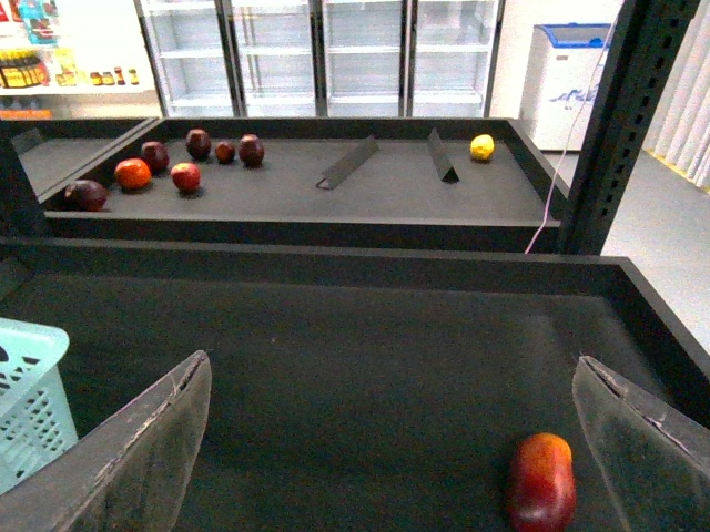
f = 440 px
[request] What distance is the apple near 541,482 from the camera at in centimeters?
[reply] 45.0
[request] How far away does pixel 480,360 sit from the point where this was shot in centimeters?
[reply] 65.6
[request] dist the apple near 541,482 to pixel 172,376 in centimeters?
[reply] 47.2
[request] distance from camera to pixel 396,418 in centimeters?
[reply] 57.4
